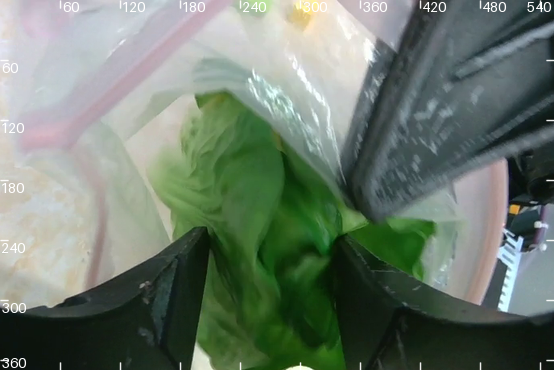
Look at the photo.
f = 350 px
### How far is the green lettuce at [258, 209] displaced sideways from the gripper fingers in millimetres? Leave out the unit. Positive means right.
-3

